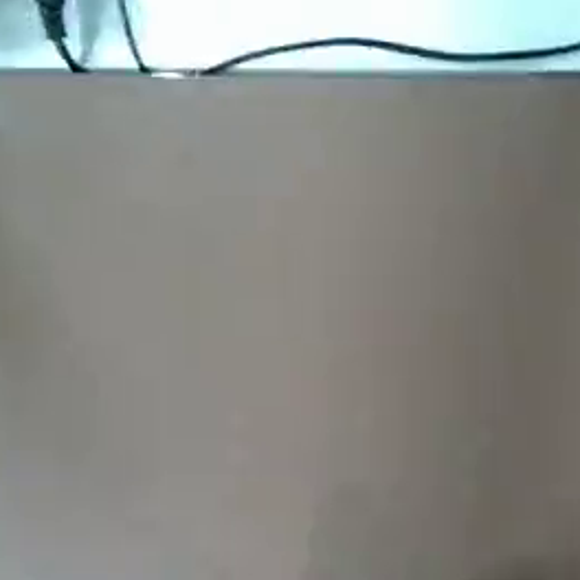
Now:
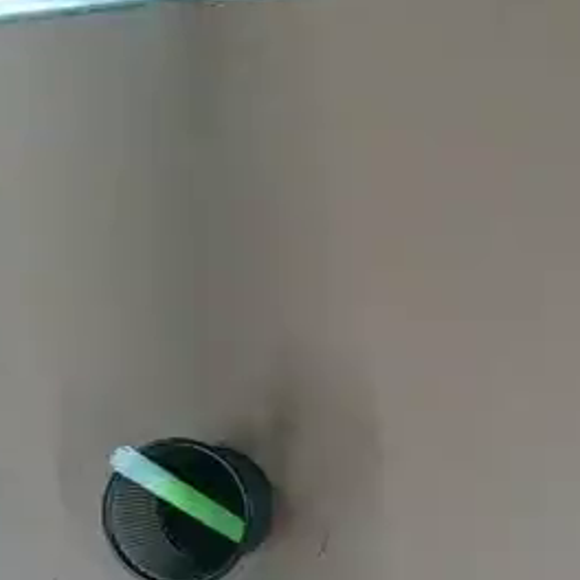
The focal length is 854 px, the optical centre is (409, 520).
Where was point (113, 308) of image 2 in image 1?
[414, 412]
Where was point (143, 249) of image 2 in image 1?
[464, 351]
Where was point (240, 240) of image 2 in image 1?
out of view
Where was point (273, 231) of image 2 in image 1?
out of view
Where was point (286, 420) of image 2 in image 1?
out of view
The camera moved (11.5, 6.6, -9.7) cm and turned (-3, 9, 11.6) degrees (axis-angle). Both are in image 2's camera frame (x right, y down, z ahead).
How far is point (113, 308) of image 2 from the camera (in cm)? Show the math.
Same point in image 1: (414, 412)
Lens distortion: small
With the camera's turn undone = (414, 412) rotated by (3, -9, -11.6) degrees = (252, 380)
Disparity in x = 252 - 113 = 139 px
Pixels from centre = 252 - 409 = -157 px
Depth = (focal length × move right - pixels from centre × move ahead) / disparity = (854 × 11.5 - (-157) × (-9.7)) / 139 = (9821 - 1522.9) / 139 = 8298.1 / 139 = 59.7 cm
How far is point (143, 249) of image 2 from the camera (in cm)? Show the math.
Same point in image 1: (464, 351)
Lens distortion: small
With the camera's turn undone = (464, 351) rotated by (3, -9, -11.6) degrees = (290, 309)
Disparity in x = 290 - 143 = 147 px
Pixels from centre = 290 - 409 = -119 px
Depth = (focal length × move right - pixels from centre × move ahead) / disparity = (854 × 11.5 - (-119) × (-9.7)) / 147 = (9821 - 1154.3) / 147 = 8666.7 / 147 = 59.0 cm
